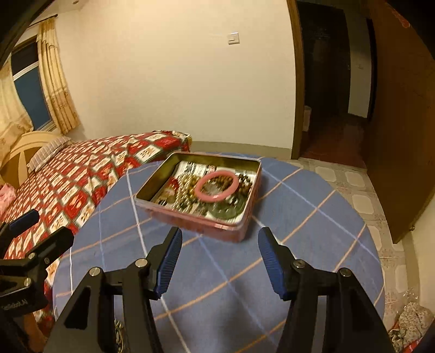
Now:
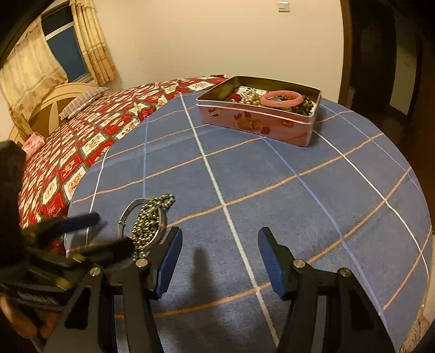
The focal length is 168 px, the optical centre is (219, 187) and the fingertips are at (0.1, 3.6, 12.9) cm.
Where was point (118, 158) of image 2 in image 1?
[81, 256]
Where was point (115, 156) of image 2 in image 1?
[78, 253]
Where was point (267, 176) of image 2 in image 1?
[201, 285]
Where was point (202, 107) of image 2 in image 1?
[140, 206]
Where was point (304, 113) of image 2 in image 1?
[241, 198]
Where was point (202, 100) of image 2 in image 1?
[140, 199]
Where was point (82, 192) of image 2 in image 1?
[60, 285]
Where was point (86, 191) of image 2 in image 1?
[64, 286]
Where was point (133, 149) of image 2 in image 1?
[91, 247]
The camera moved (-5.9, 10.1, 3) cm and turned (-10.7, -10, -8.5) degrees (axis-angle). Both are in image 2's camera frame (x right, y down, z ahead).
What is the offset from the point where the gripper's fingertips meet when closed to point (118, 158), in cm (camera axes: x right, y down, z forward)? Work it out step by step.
Same point in image 1: (81, 256)
Lens distortion: too large to triangulate
Estimated depth ~ 26.1 cm
Right of the camera ~ -18.4 cm
Down from the camera ~ -5.1 cm
From the fingertips = (right, down, depth) - fingertips = (-18.4, -5.1, 26.1) - (0.1, 3.6, 12.9) = (-18.5, -8.7, 13.2) cm
Would the fingertips close on that exact spot? no
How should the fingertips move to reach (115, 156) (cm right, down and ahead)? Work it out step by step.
Same point in image 1: (78, 253)
Lens distortion: too large to triangulate
Estimated depth ~ 26.6 cm
Right of the camera ~ -19.4 cm
Down from the camera ~ -5.7 cm
From the fingertips = (right, down, depth) - fingertips = (-19.4, -5.7, 26.6) - (0.1, 3.6, 12.9) = (-19.5, -9.3, 13.7) cm
Would the fingertips close on that exact spot? no
